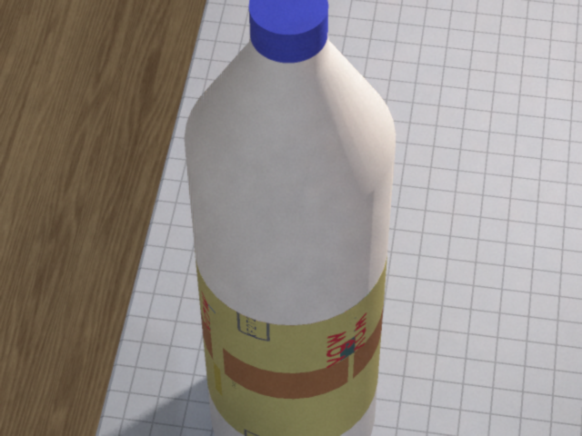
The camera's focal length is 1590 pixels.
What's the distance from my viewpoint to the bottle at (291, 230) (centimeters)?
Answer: 63.9 centimetres
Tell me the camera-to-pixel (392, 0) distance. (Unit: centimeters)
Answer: 102.4 centimetres
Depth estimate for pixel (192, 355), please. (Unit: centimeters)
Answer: 86.9 centimetres
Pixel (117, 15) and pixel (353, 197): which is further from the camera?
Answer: Pixel (117, 15)
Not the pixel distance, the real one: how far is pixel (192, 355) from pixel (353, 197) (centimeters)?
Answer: 25.8 centimetres
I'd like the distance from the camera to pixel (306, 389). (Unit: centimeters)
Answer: 74.4 centimetres
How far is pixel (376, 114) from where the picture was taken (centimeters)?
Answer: 64.6 centimetres
